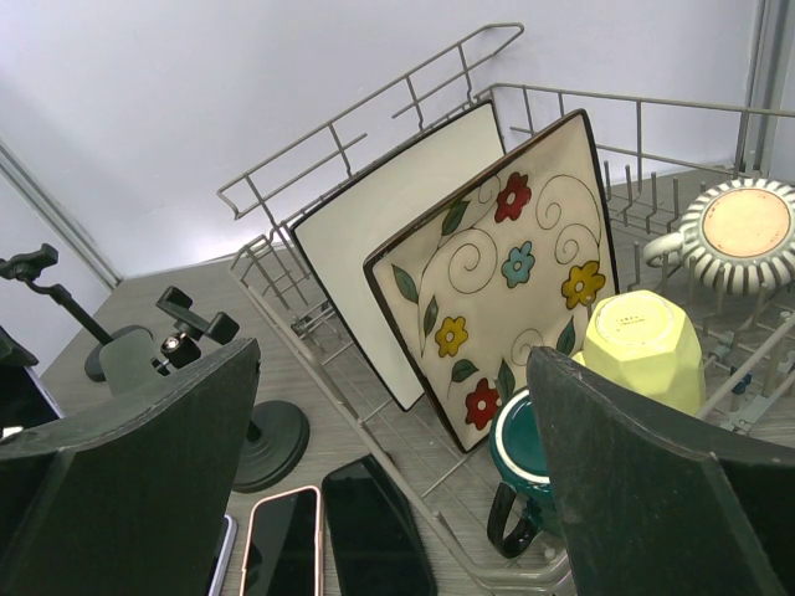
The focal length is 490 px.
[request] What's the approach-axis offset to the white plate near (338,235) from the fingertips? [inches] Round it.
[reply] Roughly 8 in
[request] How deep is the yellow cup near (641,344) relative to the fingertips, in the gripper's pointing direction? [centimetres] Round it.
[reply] Roughly 9 cm
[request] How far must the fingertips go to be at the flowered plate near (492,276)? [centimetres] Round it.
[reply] Roughly 24 cm
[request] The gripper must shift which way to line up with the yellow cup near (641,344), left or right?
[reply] Right
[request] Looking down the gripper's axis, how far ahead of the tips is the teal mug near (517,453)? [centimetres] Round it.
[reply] Roughly 4 cm
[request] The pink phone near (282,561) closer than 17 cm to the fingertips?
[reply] No
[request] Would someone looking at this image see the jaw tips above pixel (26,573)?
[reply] Yes
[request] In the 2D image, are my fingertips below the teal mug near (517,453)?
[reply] No
